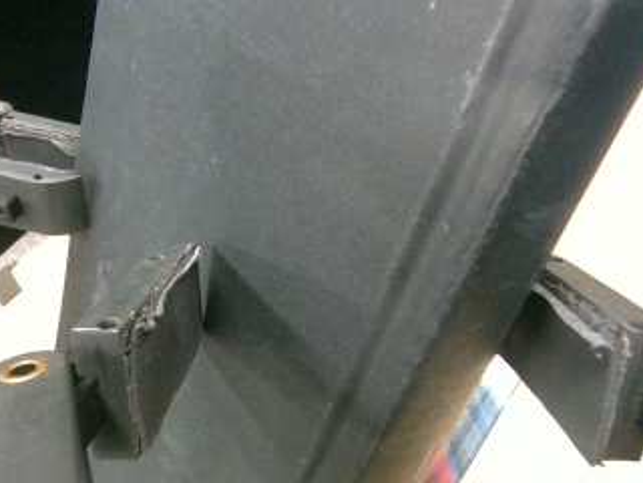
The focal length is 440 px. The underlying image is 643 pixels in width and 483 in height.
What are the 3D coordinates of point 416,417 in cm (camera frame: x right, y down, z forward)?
(1.4, 2.7, 6.6)

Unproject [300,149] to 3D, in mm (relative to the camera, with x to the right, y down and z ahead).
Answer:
(-4, -15, 74)

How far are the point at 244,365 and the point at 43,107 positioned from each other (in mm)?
1306

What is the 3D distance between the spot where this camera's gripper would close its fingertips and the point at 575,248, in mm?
184

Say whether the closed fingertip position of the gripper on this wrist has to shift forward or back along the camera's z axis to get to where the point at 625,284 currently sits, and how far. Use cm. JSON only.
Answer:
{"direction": "forward", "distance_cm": 10.9}

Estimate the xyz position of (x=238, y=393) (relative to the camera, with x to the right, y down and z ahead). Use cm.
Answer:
(-1.7, 3.0, 8.6)

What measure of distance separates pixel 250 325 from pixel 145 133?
0.057 meters

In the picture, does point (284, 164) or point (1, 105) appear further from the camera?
point (1, 105)

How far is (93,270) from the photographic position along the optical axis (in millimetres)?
147

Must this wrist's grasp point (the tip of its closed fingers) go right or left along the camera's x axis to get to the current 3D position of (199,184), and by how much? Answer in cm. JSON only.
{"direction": "left", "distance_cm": 3.3}

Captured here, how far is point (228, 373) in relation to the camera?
8.9 cm

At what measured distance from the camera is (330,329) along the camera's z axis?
0.070m

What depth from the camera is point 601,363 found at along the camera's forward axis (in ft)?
0.210

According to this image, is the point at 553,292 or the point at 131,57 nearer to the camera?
the point at 553,292

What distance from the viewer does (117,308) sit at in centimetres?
6.5

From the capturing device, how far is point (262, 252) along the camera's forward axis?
0.268 feet

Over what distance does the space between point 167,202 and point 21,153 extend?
0.100 metres

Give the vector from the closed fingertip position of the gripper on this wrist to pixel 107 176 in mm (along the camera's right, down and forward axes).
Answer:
(-71, -26, 17)

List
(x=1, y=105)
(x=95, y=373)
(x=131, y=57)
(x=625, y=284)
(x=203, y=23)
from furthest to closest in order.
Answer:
1. (x=625, y=284)
2. (x=1, y=105)
3. (x=131, y=57)
4. (x=203, y=23)
5. (x=95, y=373)

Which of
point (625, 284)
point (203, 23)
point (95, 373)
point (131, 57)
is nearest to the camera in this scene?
point (95, 373)

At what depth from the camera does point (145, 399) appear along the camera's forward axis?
65 millimetres

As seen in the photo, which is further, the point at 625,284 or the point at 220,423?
the point at 625,284

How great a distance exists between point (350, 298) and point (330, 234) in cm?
1.1

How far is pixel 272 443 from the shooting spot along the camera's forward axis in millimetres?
80

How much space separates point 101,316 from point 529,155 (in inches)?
2.42

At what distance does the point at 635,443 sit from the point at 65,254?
412 millimetres

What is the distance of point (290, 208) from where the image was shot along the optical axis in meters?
0.076
